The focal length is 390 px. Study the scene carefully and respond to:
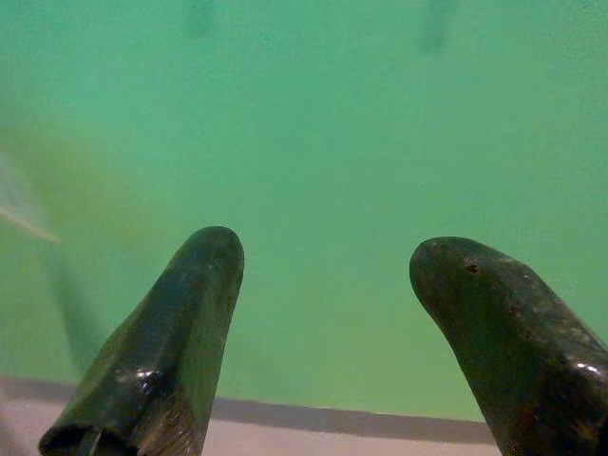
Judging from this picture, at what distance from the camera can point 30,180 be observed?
0.719 ft

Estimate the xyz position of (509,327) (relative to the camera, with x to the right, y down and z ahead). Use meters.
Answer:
(0.034, 0.017, 0.064)

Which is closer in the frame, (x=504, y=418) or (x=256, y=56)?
(x=504, y=418)

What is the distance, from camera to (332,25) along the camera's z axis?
180 millimetres

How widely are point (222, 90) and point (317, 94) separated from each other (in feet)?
0.158

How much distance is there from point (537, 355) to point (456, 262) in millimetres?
24

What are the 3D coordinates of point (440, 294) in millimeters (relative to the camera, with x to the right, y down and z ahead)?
(31, 16, 87)

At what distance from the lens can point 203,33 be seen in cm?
18.4

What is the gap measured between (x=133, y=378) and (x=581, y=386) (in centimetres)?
6.3

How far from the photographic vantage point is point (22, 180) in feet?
0.719

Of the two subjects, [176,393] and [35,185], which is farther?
[35,185]

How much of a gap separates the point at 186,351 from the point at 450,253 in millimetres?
56

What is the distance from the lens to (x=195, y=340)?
0.063 meters

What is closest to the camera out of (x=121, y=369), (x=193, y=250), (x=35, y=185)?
(x=121, y=369)

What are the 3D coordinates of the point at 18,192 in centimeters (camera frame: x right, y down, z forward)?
(-16.6, -1.8, 22.3)

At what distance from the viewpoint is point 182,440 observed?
6.2cm

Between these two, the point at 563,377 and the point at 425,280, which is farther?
the point at 425,280

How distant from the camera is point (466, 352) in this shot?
0.080 m

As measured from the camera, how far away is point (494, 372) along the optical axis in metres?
0.070

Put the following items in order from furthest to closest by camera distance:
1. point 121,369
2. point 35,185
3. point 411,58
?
point 35,185, point 411,58, point 121,369

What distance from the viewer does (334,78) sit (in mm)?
191

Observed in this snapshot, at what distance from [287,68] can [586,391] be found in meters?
0.175
